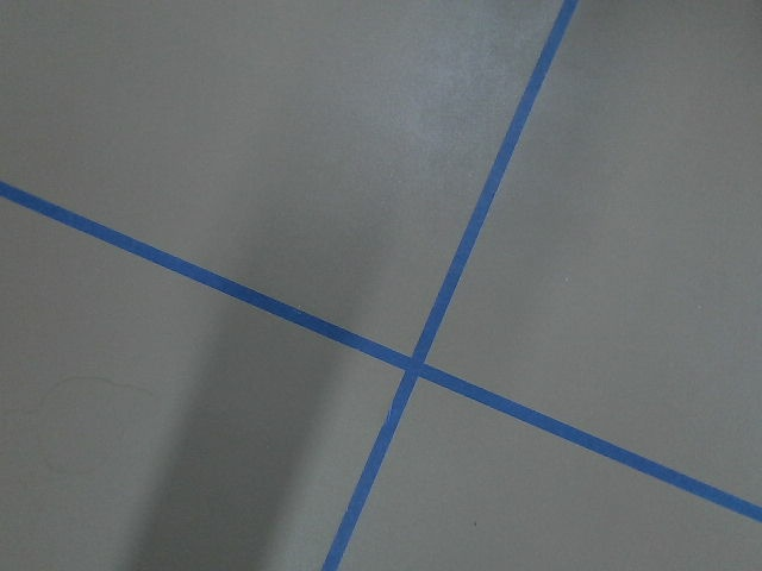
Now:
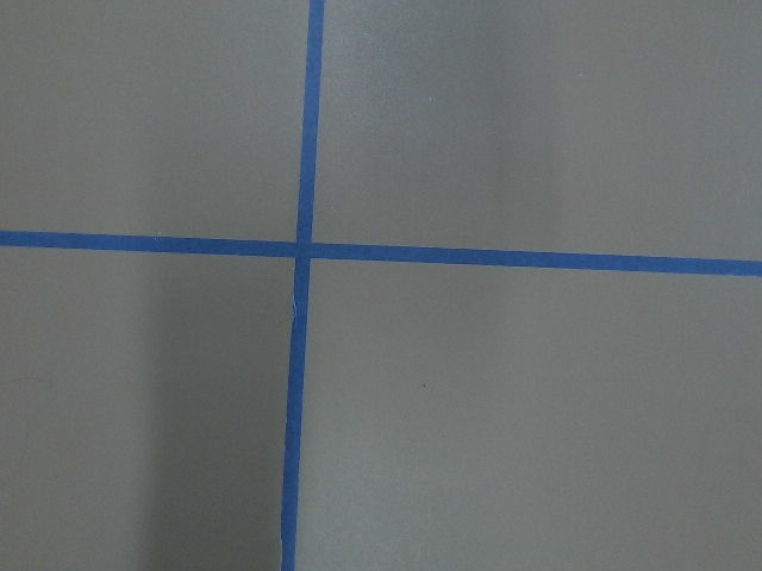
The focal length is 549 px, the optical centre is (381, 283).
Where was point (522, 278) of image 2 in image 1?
[589, 459]
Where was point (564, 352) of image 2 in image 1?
[604, 537]
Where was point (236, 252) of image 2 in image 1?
[355, 346]
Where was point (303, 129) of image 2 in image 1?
[449, 261]
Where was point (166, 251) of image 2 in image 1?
[296, 322]
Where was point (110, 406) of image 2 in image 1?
[198, 438]
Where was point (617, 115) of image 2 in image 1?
[717, 349]
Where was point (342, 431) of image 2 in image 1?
[389, 535]
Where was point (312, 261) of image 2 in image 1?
[419, 379]
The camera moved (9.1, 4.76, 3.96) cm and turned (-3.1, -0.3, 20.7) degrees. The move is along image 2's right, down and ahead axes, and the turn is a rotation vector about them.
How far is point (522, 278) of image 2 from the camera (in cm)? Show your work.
Same point in image 1: (589, 459)
Lens distortion: small
With the camera's turn undone = (589, 459) rotated by (3.1, 0.3, -20.7) degrees = (633, 344)
Parallax in x = 633 - 522 = 111 px
Pixels from centre = 633 - 381 = 252 px
Depth = (focal length × move right - pixels from centre × move ahead) / parallax = (549 × 9.1 - 252 × 3.96) / 111 = (4995.9 - 997.92) / 111 = 3997.98 / 111 = 36.0 cm
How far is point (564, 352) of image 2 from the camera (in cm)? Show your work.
Same point in image 1: (604, 537)
Lens distortion: small
With the camera's turn undone = (604, 537) rotated by (3.1, 0.3, -20.7) degrees = (672, 410)
Parallax in x = 672 - 564 = 108 px
Pixels from centre = 672 - 381 = 291 px
Depth = (focal length × move right - pixels from centre × move ahead) / parallax = (549 × 9.1 - 291 × 3.96) / 108 = (4995.9 - 1152.36) / 108 = 3843.54 / 108 = 35.6 cm
